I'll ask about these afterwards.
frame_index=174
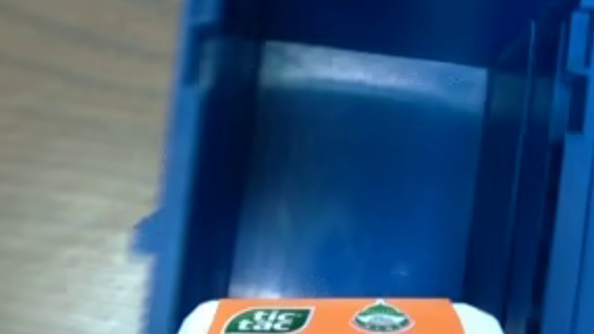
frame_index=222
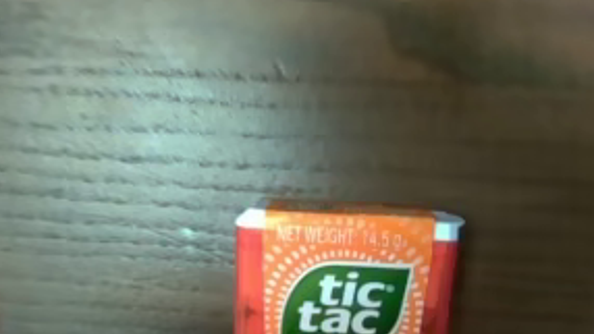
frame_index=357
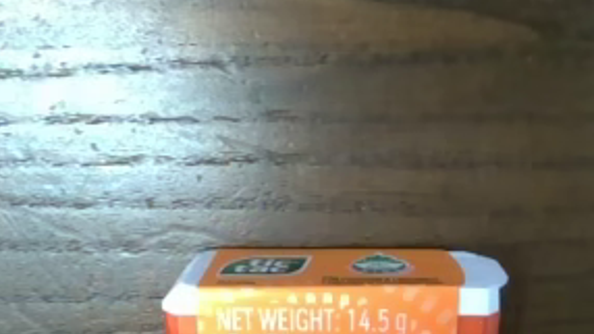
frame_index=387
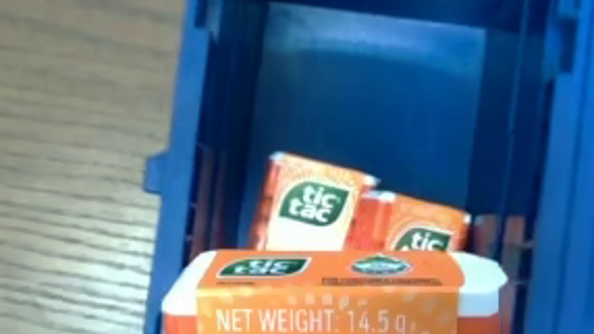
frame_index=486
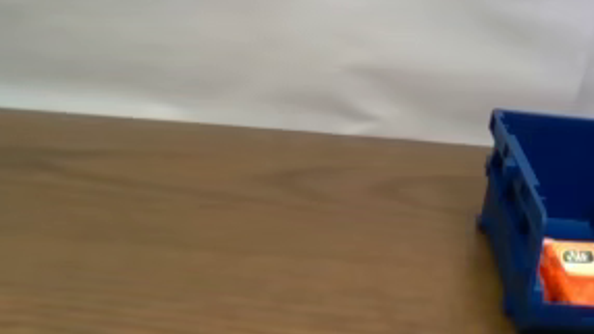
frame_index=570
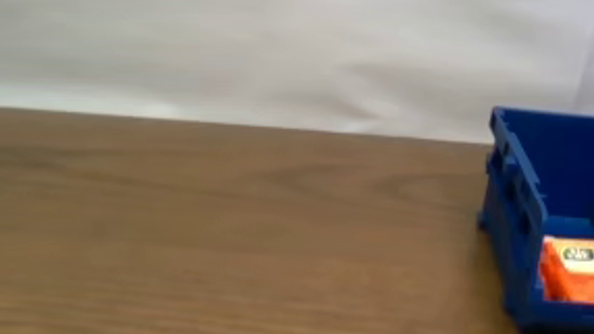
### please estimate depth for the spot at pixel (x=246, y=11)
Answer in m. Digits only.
0.587

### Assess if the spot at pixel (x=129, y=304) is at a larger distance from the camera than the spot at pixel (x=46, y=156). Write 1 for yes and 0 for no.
0

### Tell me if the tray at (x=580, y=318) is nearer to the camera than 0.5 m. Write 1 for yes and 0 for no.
1

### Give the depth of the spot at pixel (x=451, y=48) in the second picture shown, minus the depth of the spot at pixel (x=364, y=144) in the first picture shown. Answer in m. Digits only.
-0.115

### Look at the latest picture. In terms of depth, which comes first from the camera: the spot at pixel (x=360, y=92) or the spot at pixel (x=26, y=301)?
spot at pixel (x=26, y=301)

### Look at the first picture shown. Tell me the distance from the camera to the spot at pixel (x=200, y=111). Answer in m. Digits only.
0.162

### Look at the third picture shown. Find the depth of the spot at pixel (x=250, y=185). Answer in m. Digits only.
0.087

